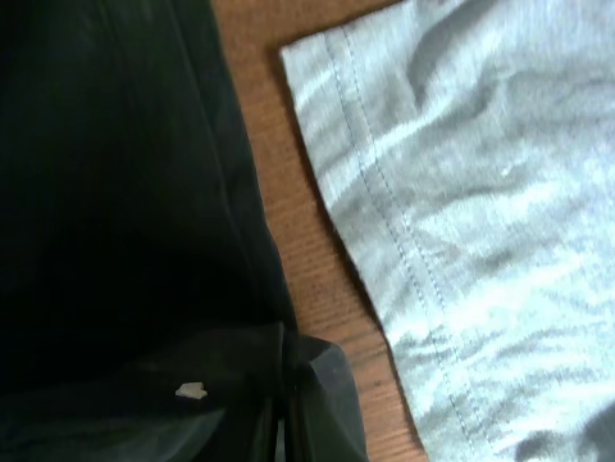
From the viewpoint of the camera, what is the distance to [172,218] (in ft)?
0.454

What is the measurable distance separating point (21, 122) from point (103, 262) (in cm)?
5.4

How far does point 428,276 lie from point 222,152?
7.7 cm

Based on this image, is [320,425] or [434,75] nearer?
[320,425]

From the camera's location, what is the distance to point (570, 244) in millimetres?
135

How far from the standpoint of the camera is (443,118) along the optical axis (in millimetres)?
129

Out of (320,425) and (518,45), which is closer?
(320,425)

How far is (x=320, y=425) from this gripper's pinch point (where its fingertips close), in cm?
3.2

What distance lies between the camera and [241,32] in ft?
0.424

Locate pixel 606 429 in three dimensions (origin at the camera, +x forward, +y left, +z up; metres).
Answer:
(0.144, -0.098, -0.065)

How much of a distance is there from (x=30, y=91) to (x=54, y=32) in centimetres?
2.1

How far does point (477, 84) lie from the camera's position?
0.127 metres

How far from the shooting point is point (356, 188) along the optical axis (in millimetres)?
133

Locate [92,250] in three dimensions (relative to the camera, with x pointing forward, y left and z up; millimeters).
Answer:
(142, 76, -7)

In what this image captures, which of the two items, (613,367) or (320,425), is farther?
(613,367)

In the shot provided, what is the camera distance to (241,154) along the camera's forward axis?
0.133 metres

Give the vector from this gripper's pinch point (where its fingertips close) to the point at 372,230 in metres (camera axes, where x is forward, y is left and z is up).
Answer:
(0.038, -0.027, 0.035)

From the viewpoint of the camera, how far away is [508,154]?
0.427 feet

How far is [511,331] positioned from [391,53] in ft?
0.316

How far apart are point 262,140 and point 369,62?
0.134 feet

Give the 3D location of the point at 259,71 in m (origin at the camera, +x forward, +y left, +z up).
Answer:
(0.131, 0.015, 0.051)

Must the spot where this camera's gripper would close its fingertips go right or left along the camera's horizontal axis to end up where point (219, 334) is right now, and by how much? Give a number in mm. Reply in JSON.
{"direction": "left", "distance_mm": 23}

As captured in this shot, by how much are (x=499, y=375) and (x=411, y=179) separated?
72 millimetres

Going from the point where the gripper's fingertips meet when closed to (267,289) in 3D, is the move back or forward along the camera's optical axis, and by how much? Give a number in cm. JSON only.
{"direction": "forward", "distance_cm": 4.4}

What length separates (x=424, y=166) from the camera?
131 millimetres
